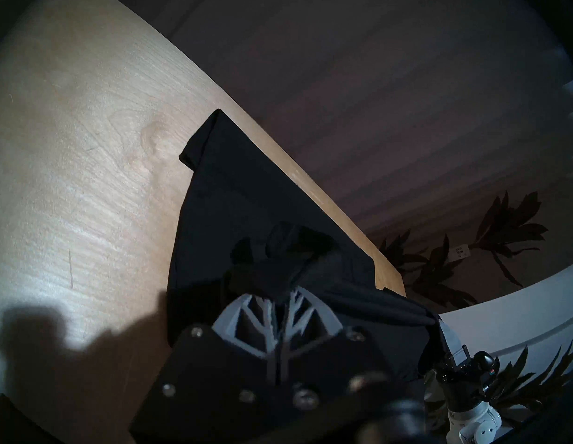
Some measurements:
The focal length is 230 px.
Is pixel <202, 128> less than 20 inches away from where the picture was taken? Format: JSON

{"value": true}

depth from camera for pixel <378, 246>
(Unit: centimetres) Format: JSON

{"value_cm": 152.6}

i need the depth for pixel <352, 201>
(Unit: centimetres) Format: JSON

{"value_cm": 130.2}

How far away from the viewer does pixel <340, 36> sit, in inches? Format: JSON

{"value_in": 27.6}

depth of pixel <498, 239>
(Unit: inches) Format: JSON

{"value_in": 43.7}

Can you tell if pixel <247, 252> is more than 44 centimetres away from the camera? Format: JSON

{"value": false}

